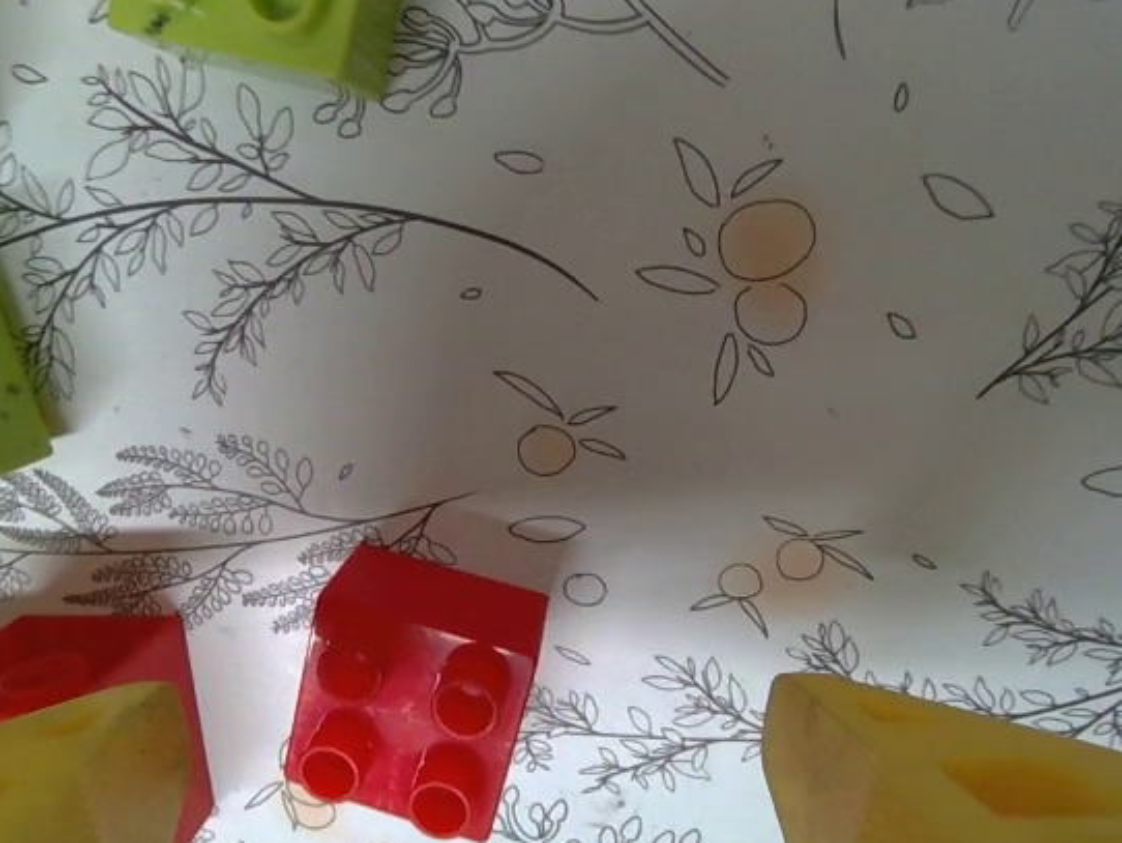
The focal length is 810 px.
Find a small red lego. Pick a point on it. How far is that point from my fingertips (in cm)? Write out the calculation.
Where the fingertips would meet: pixel (476, 715), depth: about 9.3 cm
Small red lego: pixel (421, 688), depth: about 11.1 cm
Forward = object depth - fingertip depth = 11.1 - 9.3 = 1.8 cm
Right of the fingertips: about -0.7 cm
Down from the fingertips: about 0.3 cm
Total distance = sqrt(forward^2 + right^2 + down^2) = sqrt(1.8^2 + (-0.7)^2 + 0.3^2) = 2.0 cm
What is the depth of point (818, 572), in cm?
11.8
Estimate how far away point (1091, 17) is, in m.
0.098
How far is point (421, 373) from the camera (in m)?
0.122
